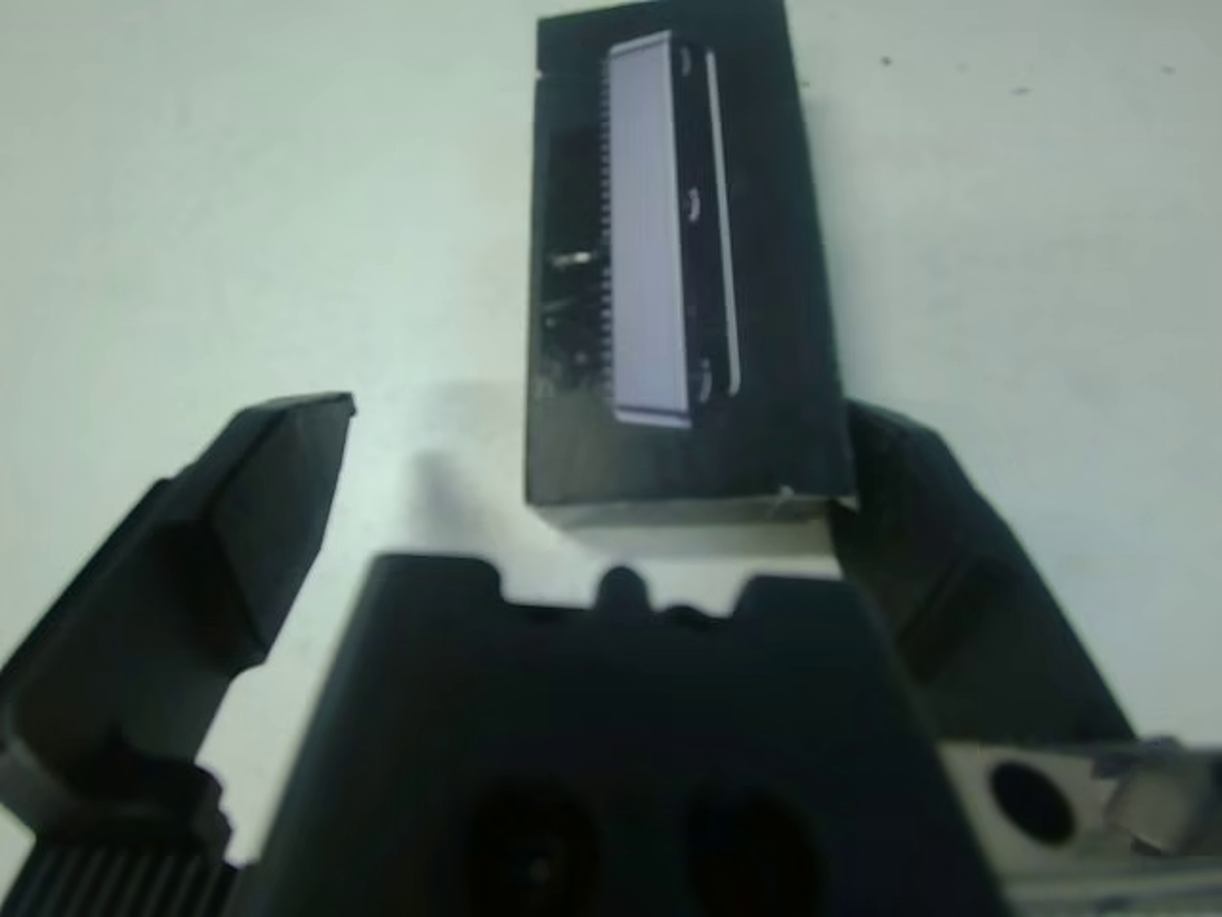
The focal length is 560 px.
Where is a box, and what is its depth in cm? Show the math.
Position in the image: (684, 402)
Opposite edges: (532, 264), (822, 257)
Span in pixels = √((822 − 532)² + (264 − 257)²) = 290 px
Physical span ≈ 5.5 cm
Depth = focal length × physical span / span in pixels = 560 × 5.5 / 290 = 10.6 cm
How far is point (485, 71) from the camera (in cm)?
16.8
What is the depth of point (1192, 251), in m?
0.112
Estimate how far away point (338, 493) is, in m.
0.138
